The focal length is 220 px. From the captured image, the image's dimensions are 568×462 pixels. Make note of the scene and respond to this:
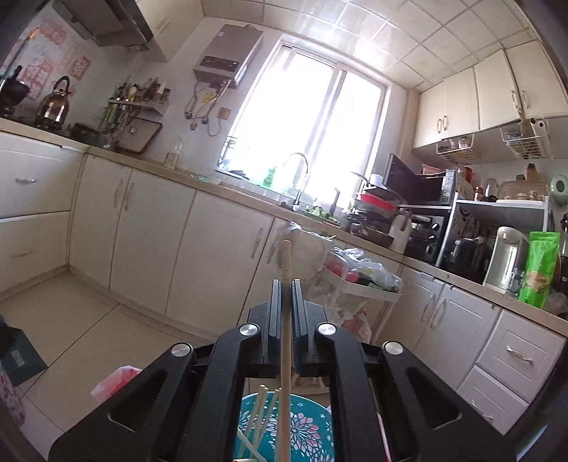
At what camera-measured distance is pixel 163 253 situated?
0.93 meters

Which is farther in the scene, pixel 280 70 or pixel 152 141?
pixel 280 70

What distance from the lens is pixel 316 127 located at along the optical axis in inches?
62.80

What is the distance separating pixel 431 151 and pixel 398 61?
0.84 m

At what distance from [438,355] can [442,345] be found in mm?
43

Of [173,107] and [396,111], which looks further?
[396,111]

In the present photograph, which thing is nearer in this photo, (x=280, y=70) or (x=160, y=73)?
(x=160, y=73)

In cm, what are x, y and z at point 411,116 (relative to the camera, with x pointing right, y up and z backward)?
(115.2, 102.8, -150.8)

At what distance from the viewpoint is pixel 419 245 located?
1168mm

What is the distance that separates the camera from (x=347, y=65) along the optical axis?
61.14 inches

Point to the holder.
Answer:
(302,426)

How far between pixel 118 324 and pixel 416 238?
5.822ft

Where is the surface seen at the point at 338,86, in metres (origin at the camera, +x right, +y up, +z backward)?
(0.499, 1.274, -1.585)

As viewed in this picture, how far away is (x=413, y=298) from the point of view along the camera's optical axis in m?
0.91

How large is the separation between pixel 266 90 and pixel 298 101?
27.2 cm

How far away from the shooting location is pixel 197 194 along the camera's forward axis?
3.024 feet

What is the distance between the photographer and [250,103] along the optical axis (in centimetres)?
149.4

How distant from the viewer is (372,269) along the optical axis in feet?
2.54
